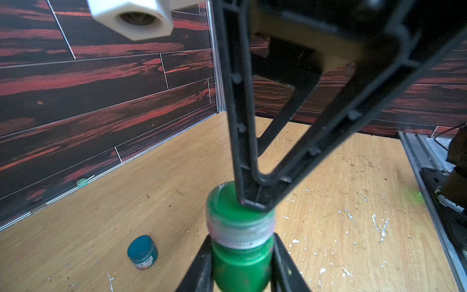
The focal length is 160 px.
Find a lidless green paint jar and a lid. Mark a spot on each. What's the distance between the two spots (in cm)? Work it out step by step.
Lidless green paint jar: pixel (240, 227), depth ≈ 6.4 cm
Lid: pixel (141, 243), depth ≈ 24.2 cm
Offset across the image ≈ 17.9 cm
Depth offset = 24.2 − 6.4 = 17.8 cm
Total distance = √(offset across the image² + depth offset²) = √(17.9² + 17.8²) = 25.2 cm
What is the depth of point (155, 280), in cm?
23.3
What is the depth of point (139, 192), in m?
0.380
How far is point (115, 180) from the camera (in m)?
0.421
